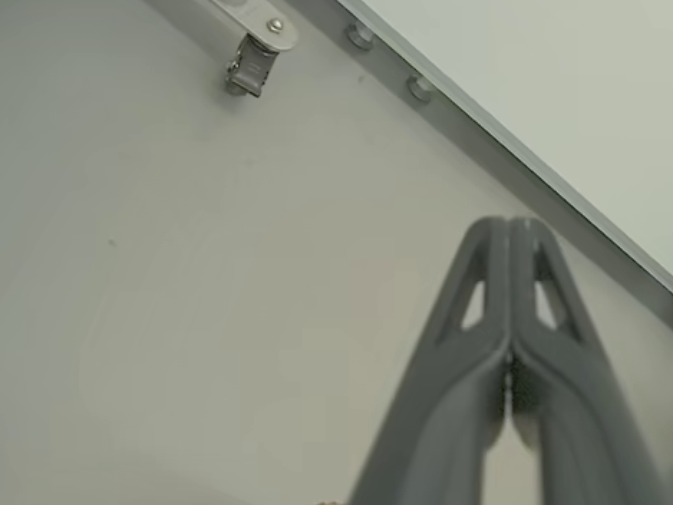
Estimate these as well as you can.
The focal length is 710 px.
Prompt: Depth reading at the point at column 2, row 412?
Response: 19.3 inches

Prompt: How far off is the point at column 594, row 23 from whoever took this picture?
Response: 25.1 inches

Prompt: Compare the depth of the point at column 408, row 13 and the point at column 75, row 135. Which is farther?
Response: the point at column 408, row 13

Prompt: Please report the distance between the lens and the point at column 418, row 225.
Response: 29.2 inches

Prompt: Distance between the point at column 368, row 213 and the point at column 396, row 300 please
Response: 3.7 inches

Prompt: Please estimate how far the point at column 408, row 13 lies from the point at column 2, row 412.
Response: 19.5 inches

